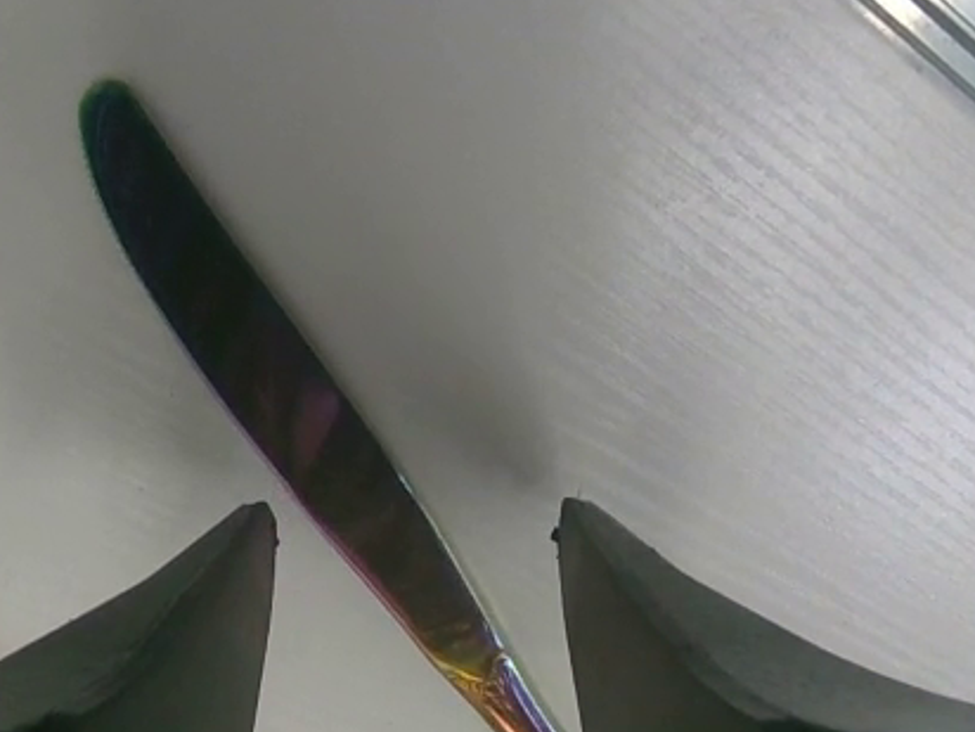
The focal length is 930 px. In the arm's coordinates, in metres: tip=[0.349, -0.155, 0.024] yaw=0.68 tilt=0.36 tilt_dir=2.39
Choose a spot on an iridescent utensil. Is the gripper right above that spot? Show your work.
Iridescent utensil: pixel (233, 325)
Where the gripper would land: (416, 490)
Offset right in the picture: about -0.027 m
Offset up in the picture: about 0.031 m
Picture right, in the arm's axes = (cos(yaw), sin(yaw)) = (cos(0.68), sin(0.68)) = (0.778, 0.629)
Picture up, in the arm's axes = (-sin(yaw), cos(yaw)) = (-0.629, 0.778)
Move = offset right * picture right + offset up * picture up = -0.027 * (0.778, 0.629) + 0.031 * (-0.629, 0.778) = (-0.041, 0.007) m
Goal = tip + move = (0.349, -0.155) + (-0.041, 0.007) = (0.308, -0.148) m
Distance to move = sqrt((-0.041)^2 + 0.007^2) = 0.042 m
Lined up (within 0.02 m)? 0.042 >= 0.02, so no
